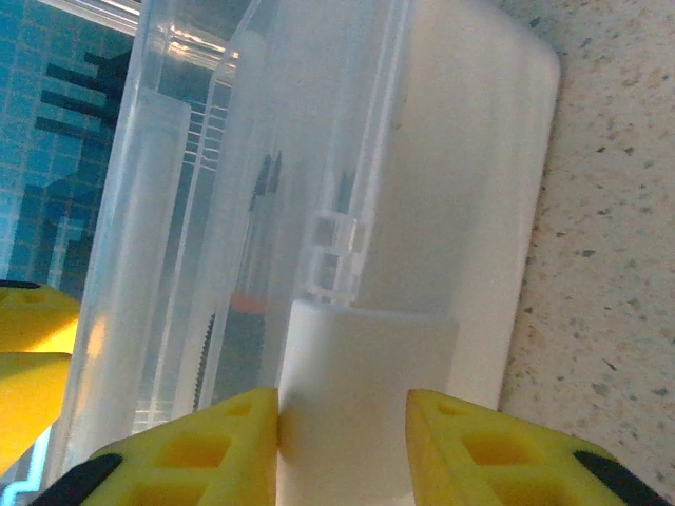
distance camera the case @ (x=442, y=157)
Use cm. Digits only.
10.8
What's farther from the viewpoint: the spot at (x=17, y=122) or the spot at (x=638, y=289)?
spot at (x=17, y=122)
Depth estimate for the spot at (x=637, y=236), please. Use cm. Digits only.
10.9
depth of the white latch @ (x=368, y=358)
Use cm. Digits only.
9.7
